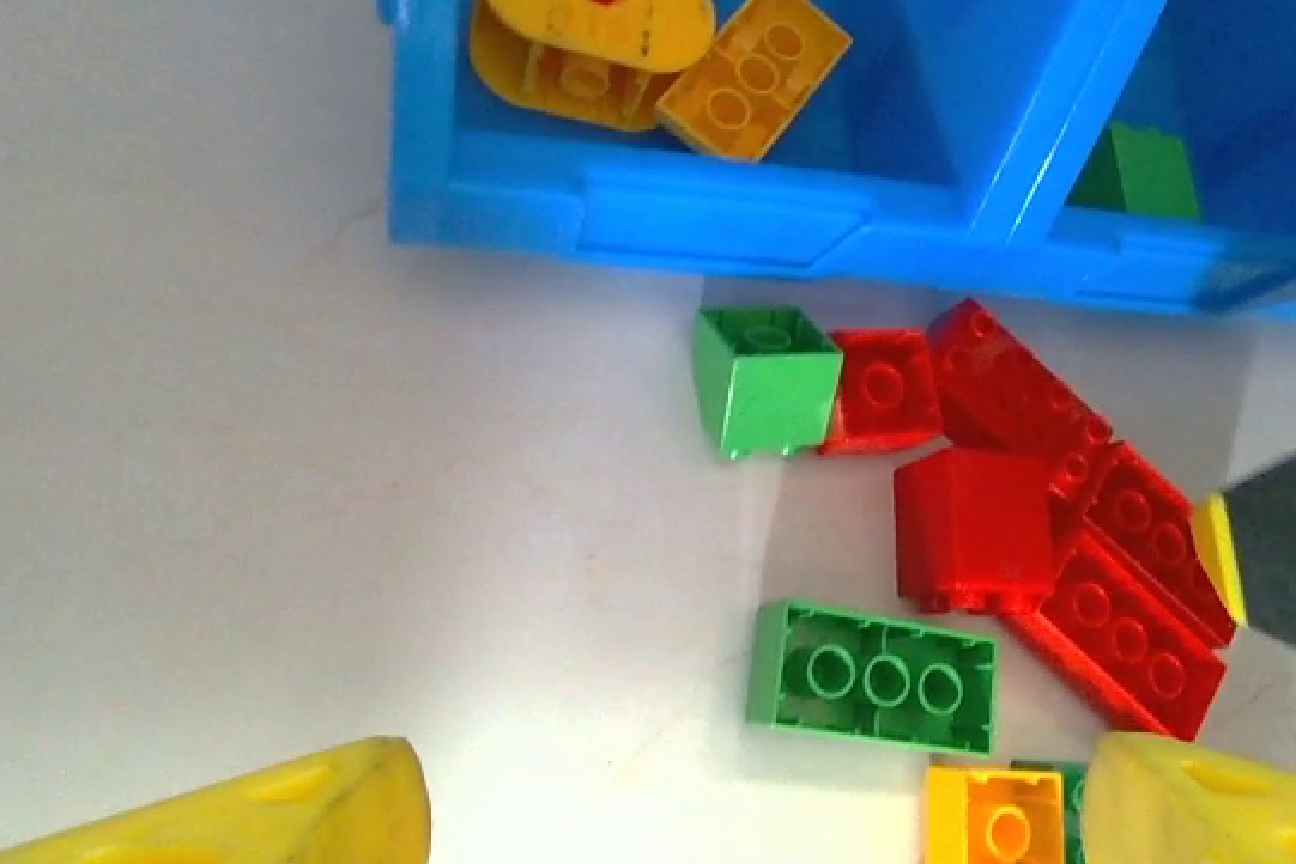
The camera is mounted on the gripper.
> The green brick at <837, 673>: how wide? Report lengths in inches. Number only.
1.2
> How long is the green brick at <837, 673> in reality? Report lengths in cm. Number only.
6.6
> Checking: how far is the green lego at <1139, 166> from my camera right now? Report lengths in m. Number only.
0.303
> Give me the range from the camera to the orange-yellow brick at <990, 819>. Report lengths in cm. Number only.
24.2
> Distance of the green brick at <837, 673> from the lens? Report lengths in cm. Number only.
24.2
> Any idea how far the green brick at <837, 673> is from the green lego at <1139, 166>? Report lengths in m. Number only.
0.191
